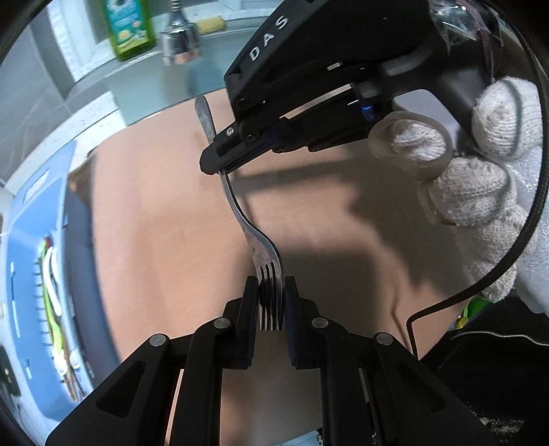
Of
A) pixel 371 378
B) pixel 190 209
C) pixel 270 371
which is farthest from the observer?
pixel 190 209

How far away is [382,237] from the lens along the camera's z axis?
0.16m

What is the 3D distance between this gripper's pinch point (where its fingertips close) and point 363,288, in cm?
6.9

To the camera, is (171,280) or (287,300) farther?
(171,280)

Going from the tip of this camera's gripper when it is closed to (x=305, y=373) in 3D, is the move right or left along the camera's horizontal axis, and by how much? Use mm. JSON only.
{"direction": "right", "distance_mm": 23}

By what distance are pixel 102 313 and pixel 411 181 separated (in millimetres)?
318

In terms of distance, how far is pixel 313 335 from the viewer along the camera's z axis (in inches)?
2.85

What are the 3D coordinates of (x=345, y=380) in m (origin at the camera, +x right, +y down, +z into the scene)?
(0.022, 0.046, 0.048)

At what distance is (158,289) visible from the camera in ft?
0.45

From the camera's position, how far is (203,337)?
0.07 meters

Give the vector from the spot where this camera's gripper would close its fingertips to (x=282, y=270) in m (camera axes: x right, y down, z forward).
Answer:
(0.006, -0.010, -0.013)

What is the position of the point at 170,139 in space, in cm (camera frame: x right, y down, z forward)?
(-10.5, -9.0, 18.6)

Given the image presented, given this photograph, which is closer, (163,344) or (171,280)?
(163,344)

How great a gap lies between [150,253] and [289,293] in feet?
0.37

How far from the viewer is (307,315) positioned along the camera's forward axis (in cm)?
8.4

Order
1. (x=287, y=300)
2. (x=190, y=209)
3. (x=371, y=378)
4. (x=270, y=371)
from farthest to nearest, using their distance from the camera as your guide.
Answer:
(x=190, y=209)
(x=270, y=371)
(x=287, y=300)
(x=371, y=378)

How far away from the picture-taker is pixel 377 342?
0.203 feet

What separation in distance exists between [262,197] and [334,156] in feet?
0.27

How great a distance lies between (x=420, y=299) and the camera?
0.14 meters

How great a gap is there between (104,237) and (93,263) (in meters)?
0.03

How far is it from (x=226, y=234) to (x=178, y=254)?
0.04m

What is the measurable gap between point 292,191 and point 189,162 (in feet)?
0.32

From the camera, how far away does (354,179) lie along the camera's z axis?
17.6 cm

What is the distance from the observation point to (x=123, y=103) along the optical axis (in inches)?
8.26

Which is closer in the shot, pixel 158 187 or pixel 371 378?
pixel 371 378

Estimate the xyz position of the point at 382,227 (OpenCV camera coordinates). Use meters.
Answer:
(0.093, 0.000, 0.160)

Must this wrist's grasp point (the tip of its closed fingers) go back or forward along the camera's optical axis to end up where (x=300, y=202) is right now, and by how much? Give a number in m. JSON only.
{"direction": "forward", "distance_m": 0.033}
